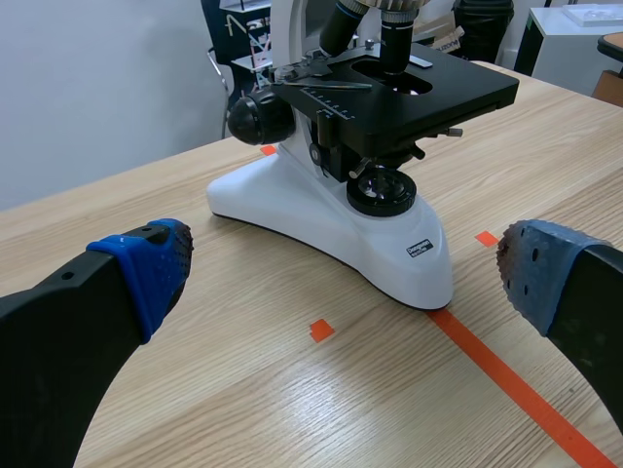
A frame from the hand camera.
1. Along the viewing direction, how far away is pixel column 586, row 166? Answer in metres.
That's 0.505 m.
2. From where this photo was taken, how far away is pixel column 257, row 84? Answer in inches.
About 52.4 in.
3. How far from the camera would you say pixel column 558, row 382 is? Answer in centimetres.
Somewhere near 29.9 cm.
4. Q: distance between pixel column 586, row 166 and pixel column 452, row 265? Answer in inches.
It's about 10.9 in.
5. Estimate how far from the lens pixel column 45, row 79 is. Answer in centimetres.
That's 117.0 cm.
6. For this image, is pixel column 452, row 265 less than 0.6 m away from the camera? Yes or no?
yes
